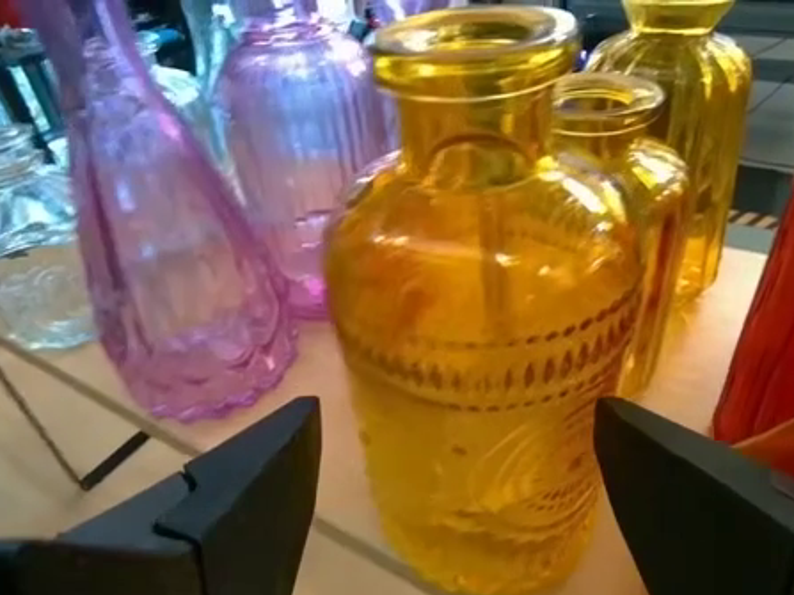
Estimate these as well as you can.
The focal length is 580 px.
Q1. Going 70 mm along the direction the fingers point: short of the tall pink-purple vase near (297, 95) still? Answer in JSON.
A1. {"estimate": true}

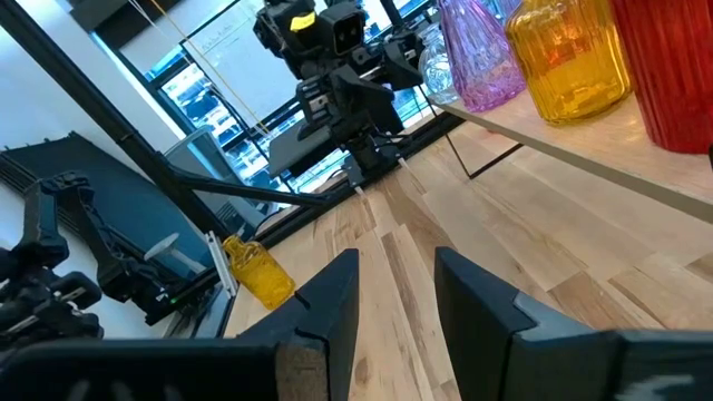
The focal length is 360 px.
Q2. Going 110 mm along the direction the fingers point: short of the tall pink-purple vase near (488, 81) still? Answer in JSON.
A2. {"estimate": true}

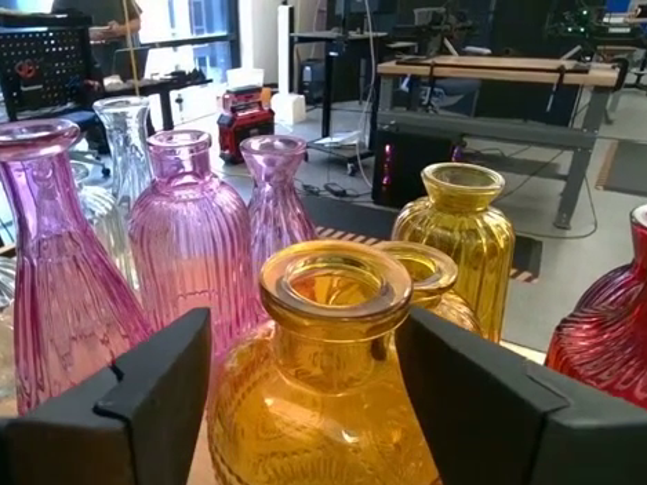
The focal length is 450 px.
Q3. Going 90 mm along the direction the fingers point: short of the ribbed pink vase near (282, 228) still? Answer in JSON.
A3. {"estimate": true}

